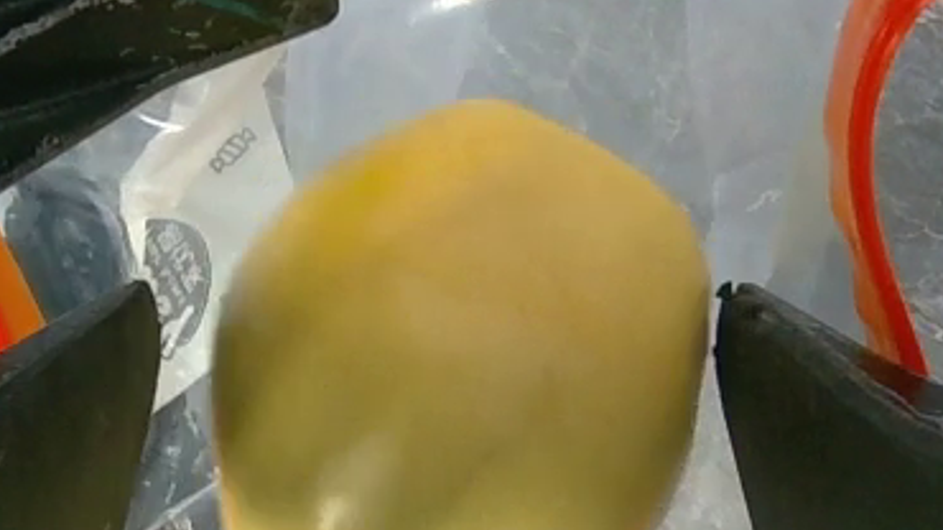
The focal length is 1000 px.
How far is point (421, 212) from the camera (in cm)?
13.0
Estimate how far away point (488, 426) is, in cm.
11.9
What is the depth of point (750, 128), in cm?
27.7
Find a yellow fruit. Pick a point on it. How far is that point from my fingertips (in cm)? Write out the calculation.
Where the fingertips would meet: at (433, 297), depth: about 14.9 cm
Yellow fruit: at (460, 347), depth: about 12.0 cm
Forward = object depth - fingertip depth = 12.0 - 14.9 = -2.9 cm
Right of the fingertips: about 0.4 cm
Down from the fingertips: about 0.3 cm
Distance = sqrt(forward^2 + right^2 + down^2) = sqrt((-2.9)^2 + 0.4^2 + 0.3^2) = 2.9 cm
